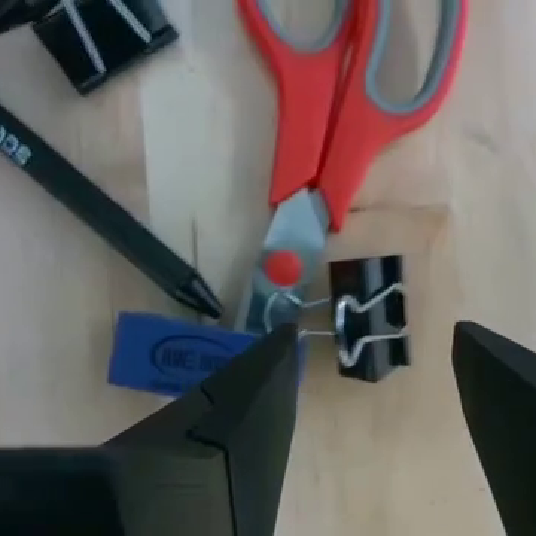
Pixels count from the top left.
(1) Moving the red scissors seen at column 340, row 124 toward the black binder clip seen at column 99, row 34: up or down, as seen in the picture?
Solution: up
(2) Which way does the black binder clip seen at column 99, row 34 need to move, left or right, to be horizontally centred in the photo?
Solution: right
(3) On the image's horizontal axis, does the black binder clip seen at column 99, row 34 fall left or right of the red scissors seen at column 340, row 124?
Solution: left
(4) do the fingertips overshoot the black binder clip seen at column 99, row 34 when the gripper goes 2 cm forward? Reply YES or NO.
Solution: NO
